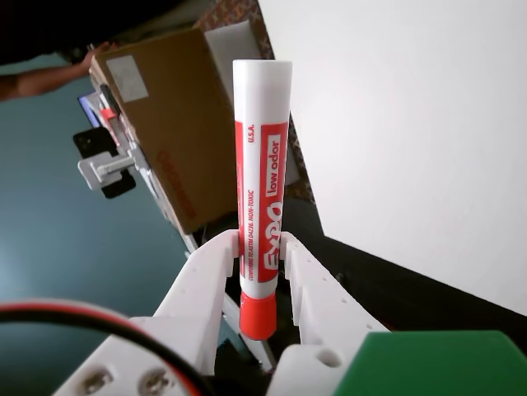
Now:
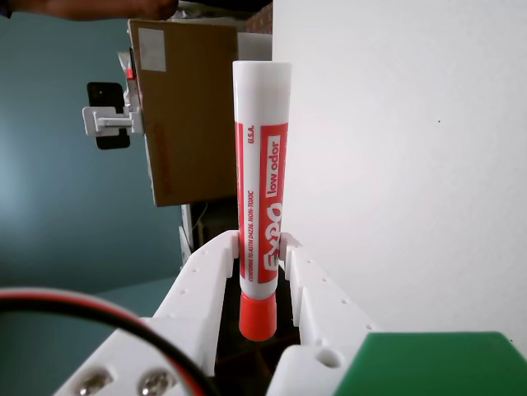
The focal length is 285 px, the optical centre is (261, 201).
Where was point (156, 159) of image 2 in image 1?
[169, 187]
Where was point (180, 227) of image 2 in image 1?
[188, 253]
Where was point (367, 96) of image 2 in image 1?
[421, 22]
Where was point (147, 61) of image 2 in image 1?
[127, 91]
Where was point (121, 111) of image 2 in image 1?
[116, 153]
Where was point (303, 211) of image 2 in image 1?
[360, 174]
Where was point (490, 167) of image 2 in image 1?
out of view
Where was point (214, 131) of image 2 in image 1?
[215, 139]
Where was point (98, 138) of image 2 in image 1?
[103, 188]
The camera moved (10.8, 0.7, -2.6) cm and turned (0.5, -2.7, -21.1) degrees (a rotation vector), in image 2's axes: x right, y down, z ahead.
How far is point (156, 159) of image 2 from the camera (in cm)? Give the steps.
Same point in image 1: (169, 187)
Lens distortion: small
With the camera's turn undone = (169, 187) rotated by (-0.5, 2.7, 21.1) degrees = (194, 160)
Shift in x = 194 - 156 = 38 px
Pixels from centre = 194 - 261 = -67 px
Depth = (focal length * move right - pixels from centre * move ahead) / shift = (285 * 10.8 - (-67) * (-2.6)) / 38 = (3078 - 174.2) / 38 = 2903.8 / 38 = 76.4 cm
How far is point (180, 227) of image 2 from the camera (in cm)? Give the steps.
Same point in image 1: (188, 253)
Lens distortion: small
With the camera's turn undone = (188, 253) rotated by (-0.5, 2.7, 21.1) degrees = (188, 228)
Shift in x = 188 - 180 = 8 px, too small to triangulate
Depth: about 392.1 cm
